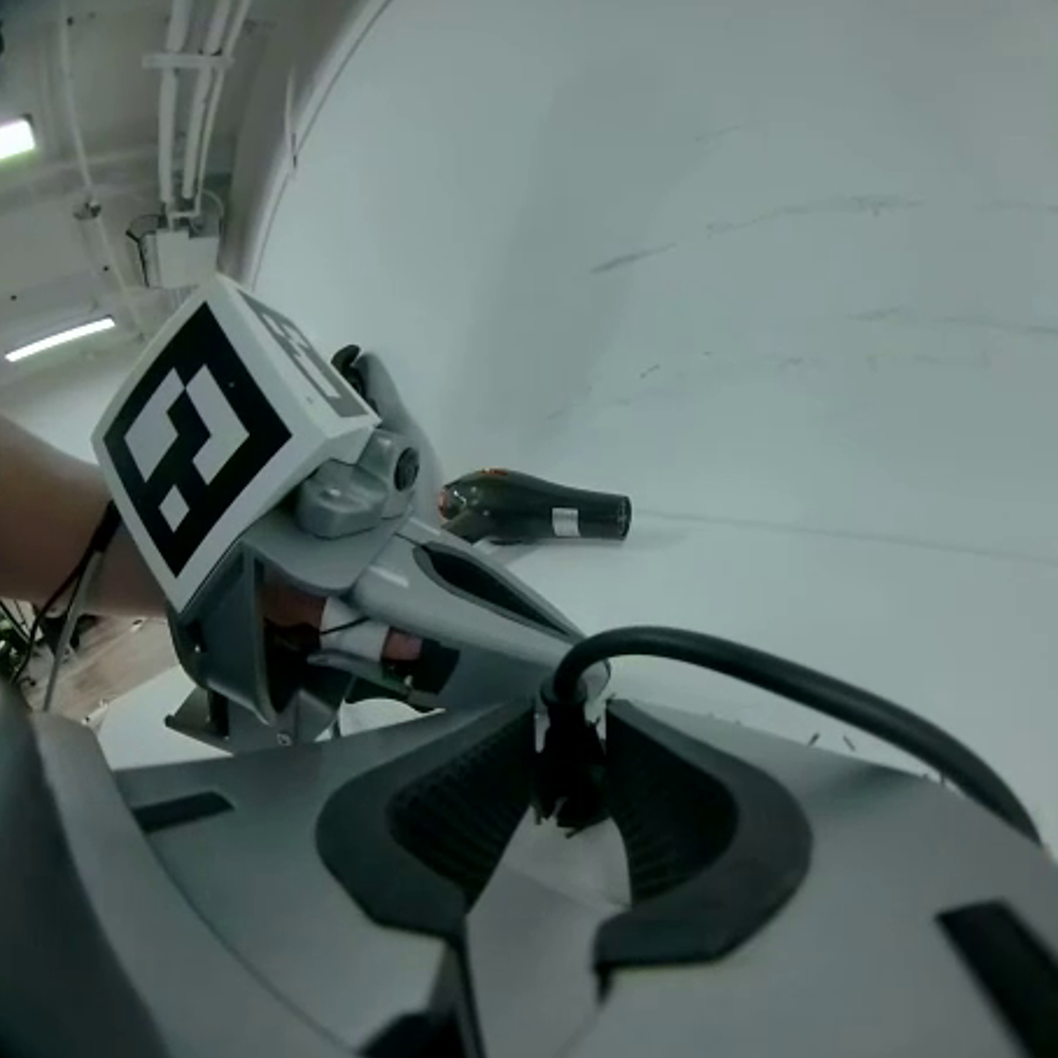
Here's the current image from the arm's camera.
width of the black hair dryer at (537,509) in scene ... 6.8 cm
